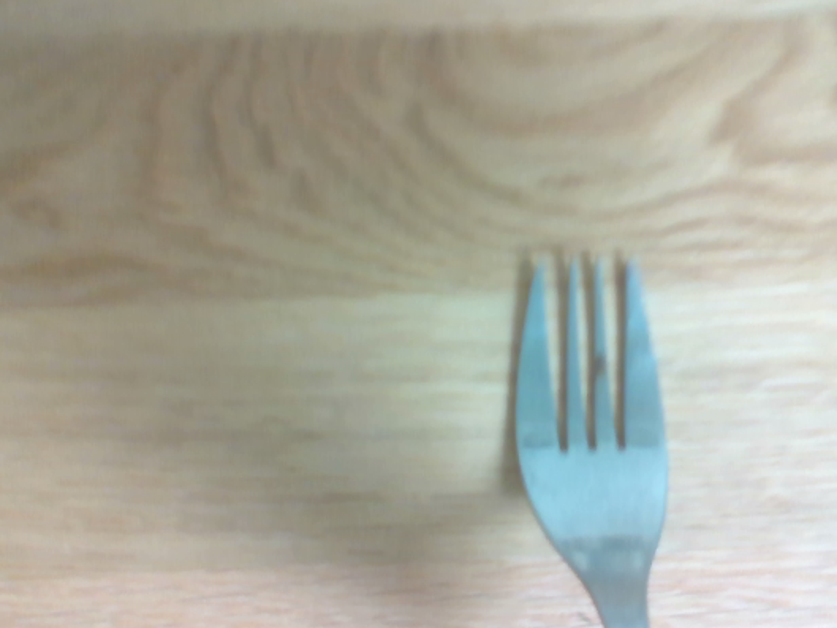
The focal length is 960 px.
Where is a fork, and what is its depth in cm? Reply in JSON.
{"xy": [597, 491], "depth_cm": 18.0}
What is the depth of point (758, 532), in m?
0.184
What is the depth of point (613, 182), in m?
0.185
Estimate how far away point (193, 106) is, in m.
0.184
